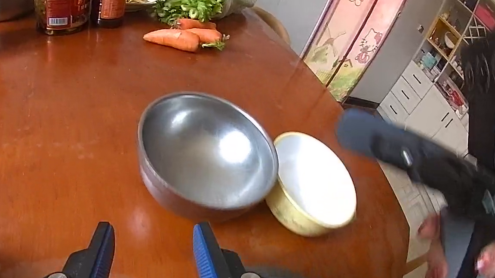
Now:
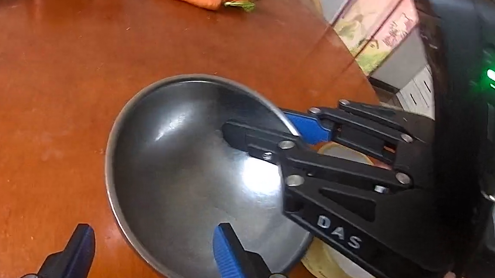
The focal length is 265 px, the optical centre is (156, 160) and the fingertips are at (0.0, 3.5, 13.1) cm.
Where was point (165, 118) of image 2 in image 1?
[166, 121]
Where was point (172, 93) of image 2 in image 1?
[170, 105]
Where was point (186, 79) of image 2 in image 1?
[181, 94]
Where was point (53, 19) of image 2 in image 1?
[69, 62]
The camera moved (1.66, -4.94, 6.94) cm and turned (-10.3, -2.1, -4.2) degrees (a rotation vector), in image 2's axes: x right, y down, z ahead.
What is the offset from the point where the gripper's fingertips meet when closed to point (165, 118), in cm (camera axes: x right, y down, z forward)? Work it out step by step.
In image 1: (166, 121)
Lens distortion: small
Without the rotation = (166, 121) rotated by (10.3, 2.1, 4.2) degrees = (181, 72)
Disparity in y = 72 − 118 = -46 px
Pixels from centre = 72 − 160 = -88 px
Depth = (focal length × move down − pixels from centre × move ahead) / disparity = (265 × (-4.94) − (-88) × 6.94) / (-46) = (-1309.1 − (-610.72)) / (-46) = -698.38 / (-46) = 15.2 cm
Right of the camera = (x − centre x) × depth / focal length = (165 − 156) × 15.2 / 265 = 0.5 cm
Down from the camera = (y − centre y) × depth / focal length = (118 − 160) × 15.2 / 265 = -2.4 cm
Offset = (right, down, depth) − fingertips = (0.5, -2.4, 15.2) − (0.0, 3.5, 13.1) = (0.5, -5.9, 2.1) cm
Between the fingers? no
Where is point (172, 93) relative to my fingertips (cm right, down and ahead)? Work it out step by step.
In image 1: (170, 105)
Lens distortion: small
Without the rotation = (170, 105) rotated by (10.3, 2.1, 4.2) degrees = (187, 54)
Disparity in y = 54 − 93 = -39 px
Pixels from centre = 54 − 160 = -106 px
Depth = (focal length × move down − pixels from centre × move ahead) / disparity = (265 × (-4.94) − (-106) × 6.94) / (-39) = (-1309.1 − (-735.64)) / (-39) = -573.46 / (-39) = 14.7 cm
Right of the camera = (x − centre x) × depth / focal length = (172 − 156) × 14.7 / 265 = 0.9 cm
Down from the camera = (y − centre y) × depth / focal length = (93 − 160) × 14.7 / 265 = -3.7 cm
Offset = (right, down, depth) − fingertips = (0.9, -3.7, 14.7) − (0.0, 3.5, 13.1) = (0.9, -7.2, 1.6) cm
Between the fingers? no
